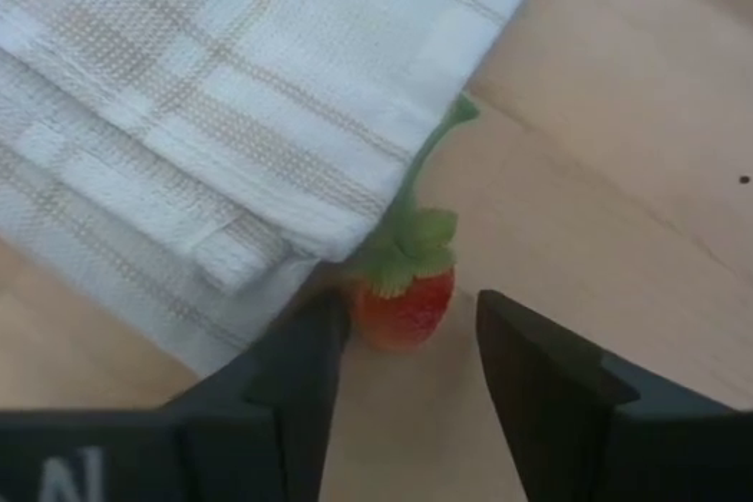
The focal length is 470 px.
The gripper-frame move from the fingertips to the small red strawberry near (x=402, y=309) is 0.2 centimeters left, 0.8 centimeters up and 0.9 centimeters back.
